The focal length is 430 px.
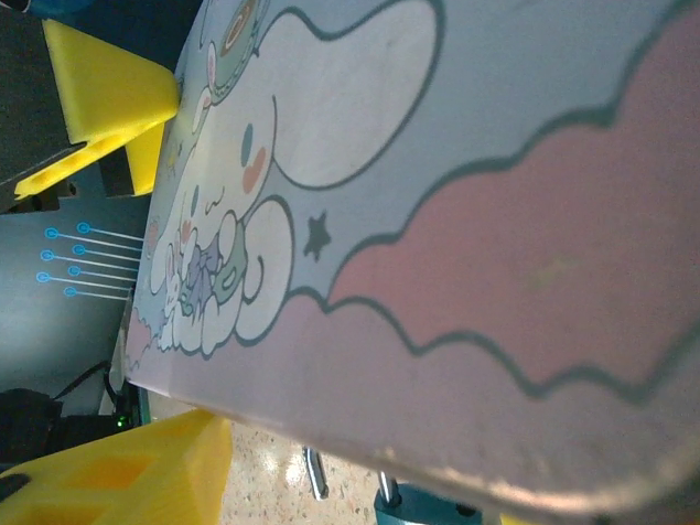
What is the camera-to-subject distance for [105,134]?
13.5 centimetres

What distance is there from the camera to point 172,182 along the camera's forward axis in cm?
13.7

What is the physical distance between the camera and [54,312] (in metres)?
0.69

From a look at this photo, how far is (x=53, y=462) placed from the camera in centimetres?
6.8

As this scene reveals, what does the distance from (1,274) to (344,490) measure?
0.71 m

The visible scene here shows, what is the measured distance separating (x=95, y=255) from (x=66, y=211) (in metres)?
0.08

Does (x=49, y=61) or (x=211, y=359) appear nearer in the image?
(x=211, y=359)

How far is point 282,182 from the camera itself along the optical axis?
6.5 cm

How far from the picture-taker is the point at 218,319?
7.9 cm

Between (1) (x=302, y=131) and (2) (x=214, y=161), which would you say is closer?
(1) (x=302, y=131)

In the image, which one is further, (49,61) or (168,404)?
(168,404)

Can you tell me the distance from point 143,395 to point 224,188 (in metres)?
0.48

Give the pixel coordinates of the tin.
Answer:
(493, 164)

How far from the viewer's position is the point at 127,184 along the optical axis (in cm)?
23.5

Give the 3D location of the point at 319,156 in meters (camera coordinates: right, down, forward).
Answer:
(-0.004, -0.014, 0.057)

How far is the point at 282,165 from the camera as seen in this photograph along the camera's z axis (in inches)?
2.60

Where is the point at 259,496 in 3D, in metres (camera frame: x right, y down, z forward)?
(-0.044, 0.115, 0.209)

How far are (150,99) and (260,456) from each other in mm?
170
